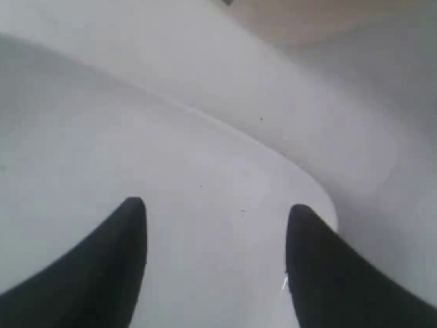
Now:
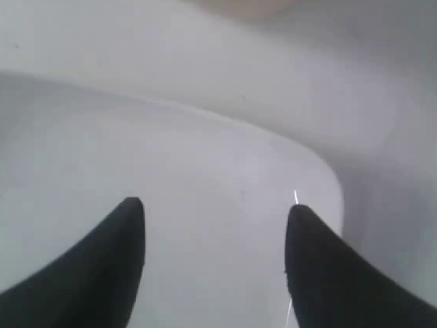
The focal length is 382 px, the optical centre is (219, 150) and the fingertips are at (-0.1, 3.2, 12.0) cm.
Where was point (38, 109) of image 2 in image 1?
[65, 89]
